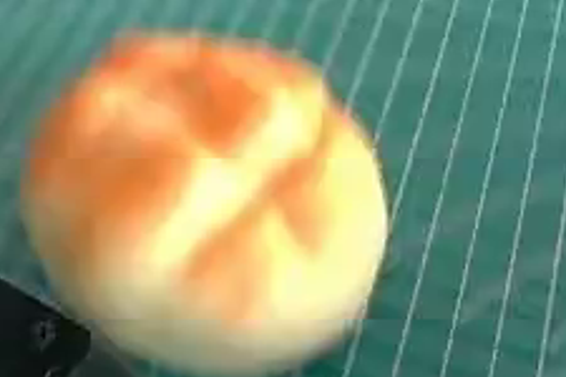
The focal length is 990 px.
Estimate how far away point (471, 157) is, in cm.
25.3
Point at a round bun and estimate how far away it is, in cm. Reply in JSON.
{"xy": [207, 204], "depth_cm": 19.3}
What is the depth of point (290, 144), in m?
0.204
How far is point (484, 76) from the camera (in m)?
0.273
